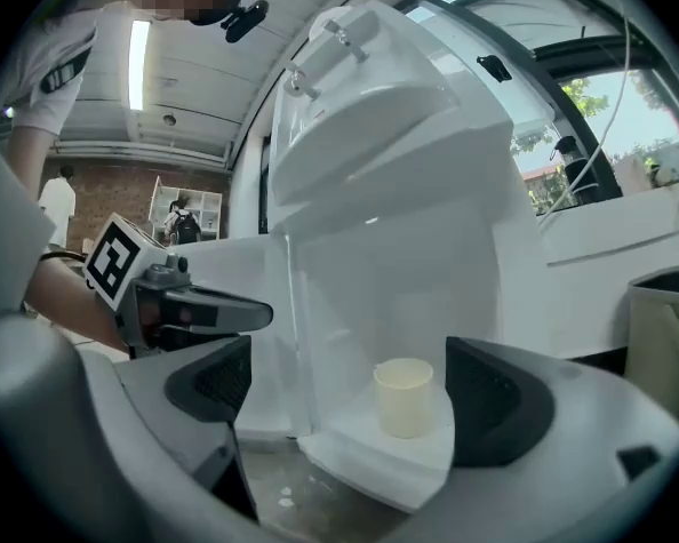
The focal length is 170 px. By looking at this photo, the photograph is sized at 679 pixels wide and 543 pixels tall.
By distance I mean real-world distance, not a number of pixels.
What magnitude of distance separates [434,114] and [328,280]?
0.263 m

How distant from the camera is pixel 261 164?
2.240 meters

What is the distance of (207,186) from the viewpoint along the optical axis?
104.16 inches

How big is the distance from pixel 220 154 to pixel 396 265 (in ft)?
14.001

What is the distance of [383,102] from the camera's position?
0.099 meters

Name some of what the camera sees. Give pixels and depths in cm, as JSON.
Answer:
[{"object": "cup", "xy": [404, 398], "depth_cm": 18.9}]

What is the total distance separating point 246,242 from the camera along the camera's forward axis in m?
0.258

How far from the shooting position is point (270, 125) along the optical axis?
202.9 cm

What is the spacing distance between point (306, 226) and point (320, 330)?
16.7 cm

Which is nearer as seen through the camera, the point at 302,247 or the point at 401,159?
the point at 401,159

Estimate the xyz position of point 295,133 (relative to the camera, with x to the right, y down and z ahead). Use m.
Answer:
(-0.080, -0.245, 0.249)

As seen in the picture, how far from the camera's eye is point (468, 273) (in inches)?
9.46

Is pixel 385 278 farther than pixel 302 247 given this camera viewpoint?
Yes

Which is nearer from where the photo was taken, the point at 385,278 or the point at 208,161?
the point at 385,278

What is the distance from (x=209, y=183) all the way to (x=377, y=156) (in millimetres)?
3973

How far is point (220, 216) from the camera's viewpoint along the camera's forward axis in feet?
8.531

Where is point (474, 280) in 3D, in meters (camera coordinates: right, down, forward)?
(0.214, 0.017, 0.232)

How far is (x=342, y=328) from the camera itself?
0.998ft
